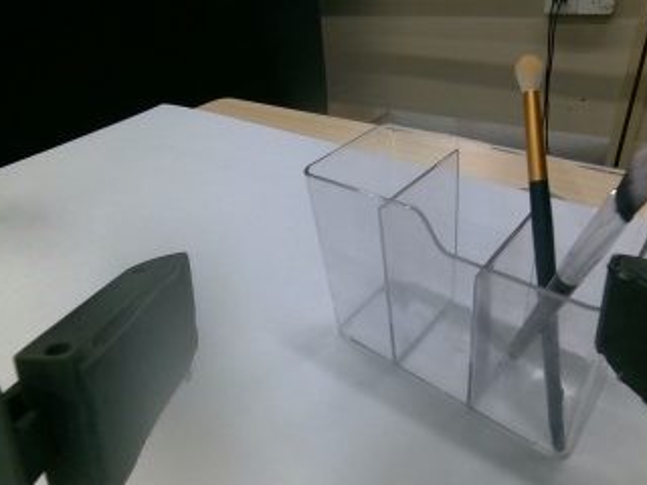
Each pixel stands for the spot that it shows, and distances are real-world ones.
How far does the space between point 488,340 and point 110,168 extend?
1.503 feet

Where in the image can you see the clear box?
(453,294)

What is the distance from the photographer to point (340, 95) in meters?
1.873

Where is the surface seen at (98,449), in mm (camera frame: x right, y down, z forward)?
(-31, 29, 63)

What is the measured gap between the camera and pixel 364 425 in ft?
0.648

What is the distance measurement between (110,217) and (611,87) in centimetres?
134.8

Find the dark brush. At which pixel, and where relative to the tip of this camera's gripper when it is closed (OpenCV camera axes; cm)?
[538, 203], offset (6.7, -2.2, 5.4)

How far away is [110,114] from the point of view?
107.6cm

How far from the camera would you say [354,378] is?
0.219m

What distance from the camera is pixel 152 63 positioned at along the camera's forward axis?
1091 millimetres

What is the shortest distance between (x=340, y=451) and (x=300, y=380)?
44 mm

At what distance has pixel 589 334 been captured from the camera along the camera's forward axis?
12.8 centimetres

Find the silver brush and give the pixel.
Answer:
(595, 237)

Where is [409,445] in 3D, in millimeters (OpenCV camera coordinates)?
(37, 87, 186)

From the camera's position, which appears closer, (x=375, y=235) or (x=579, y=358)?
(x=579, y=358)

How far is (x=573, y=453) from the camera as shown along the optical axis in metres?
0.169

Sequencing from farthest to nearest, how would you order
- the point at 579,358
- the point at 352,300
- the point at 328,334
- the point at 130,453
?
the point at 328,334 > the point at 352,300 > the point at 579,358 > the point at 130,453

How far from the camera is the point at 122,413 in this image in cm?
6.8

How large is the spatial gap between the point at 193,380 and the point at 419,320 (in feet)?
0.415

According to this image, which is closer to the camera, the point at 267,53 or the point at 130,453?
the point at 130,453
